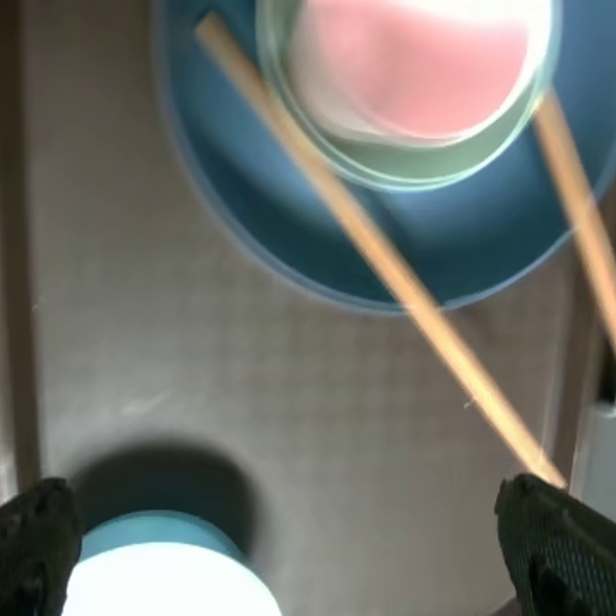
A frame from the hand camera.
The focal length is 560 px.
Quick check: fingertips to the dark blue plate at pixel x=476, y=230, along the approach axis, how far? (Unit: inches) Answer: Approximately 6.9 in.
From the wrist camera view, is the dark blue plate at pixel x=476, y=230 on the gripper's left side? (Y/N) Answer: N
